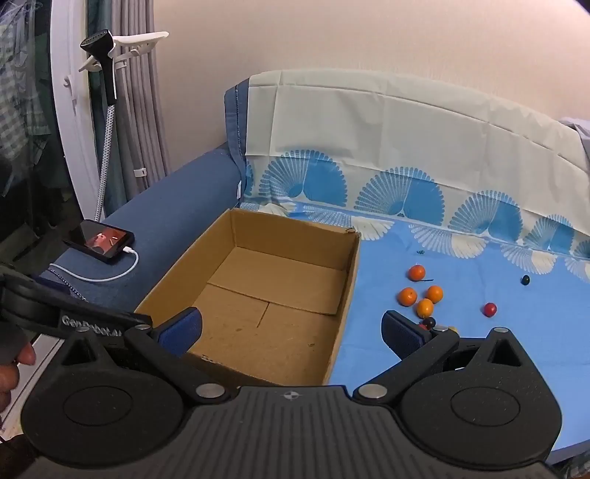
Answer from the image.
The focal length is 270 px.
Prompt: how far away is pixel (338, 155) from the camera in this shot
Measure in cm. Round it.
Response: 74 cm

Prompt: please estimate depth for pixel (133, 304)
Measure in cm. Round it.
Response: 41 cm

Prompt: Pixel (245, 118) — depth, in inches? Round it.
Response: 30 in

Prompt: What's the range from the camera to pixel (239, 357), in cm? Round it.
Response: 40 cm

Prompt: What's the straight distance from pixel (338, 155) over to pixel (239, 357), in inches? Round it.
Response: 23 in

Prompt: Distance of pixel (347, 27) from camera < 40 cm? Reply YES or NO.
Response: NO

